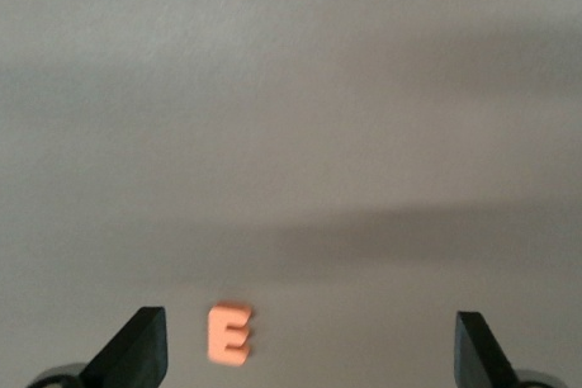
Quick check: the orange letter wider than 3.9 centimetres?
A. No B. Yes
A

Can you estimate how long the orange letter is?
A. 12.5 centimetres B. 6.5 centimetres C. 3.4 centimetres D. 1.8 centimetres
C

